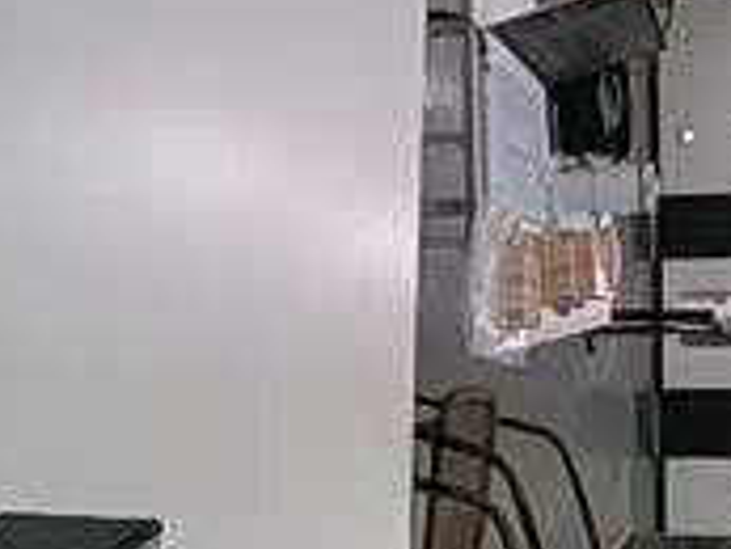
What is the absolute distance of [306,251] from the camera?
1.724ft

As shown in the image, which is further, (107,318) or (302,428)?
(302,428)

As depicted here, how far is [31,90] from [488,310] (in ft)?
3.12

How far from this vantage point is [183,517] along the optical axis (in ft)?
1.36

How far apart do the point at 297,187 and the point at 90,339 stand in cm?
17.7

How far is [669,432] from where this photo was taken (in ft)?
28.99

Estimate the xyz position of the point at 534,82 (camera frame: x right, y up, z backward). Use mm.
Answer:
(278, 319, -1490)

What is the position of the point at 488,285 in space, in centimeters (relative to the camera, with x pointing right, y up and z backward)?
(16.7, -1.4, -124.3)

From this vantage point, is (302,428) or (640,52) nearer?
(302,428)

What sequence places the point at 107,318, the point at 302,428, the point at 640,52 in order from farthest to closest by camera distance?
the point at 640,52
the point at 302,428
the point at 107,318

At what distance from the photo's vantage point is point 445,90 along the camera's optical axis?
3463 mm

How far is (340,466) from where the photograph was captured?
1.823 feet

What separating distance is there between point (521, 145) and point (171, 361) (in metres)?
1.06

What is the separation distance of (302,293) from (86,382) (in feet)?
0.55

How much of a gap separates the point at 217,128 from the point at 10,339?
0.15m

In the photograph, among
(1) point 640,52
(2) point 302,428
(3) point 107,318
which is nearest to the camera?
(3) point 107,318

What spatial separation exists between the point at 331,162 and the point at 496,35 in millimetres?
779

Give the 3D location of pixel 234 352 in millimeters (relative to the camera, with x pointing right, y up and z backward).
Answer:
(-57, -35, -454)

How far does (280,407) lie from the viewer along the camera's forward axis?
495mm

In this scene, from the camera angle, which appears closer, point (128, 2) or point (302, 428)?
point (128, 2)

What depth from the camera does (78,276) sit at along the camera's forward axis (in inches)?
14.24

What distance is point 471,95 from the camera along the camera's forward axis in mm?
1225

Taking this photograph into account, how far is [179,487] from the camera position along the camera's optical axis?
0.41m
